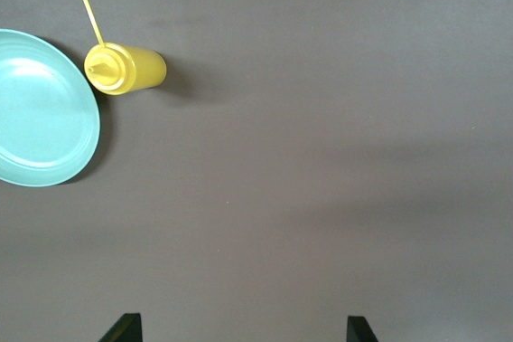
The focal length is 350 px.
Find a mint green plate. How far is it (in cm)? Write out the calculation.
Position in the image: (38, 106)
Edge pixels: (39, 39), (39, 185)
Span in pixels = 185 - 39 = 146 px
Actual span ≈ 19.2 cm
Distance from the camera = focal length * actual span / span in pixels = 350 * 19.2 / 146 = 46.0 cm
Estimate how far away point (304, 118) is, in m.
0.495
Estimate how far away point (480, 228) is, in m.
0.570
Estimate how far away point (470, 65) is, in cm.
48.4
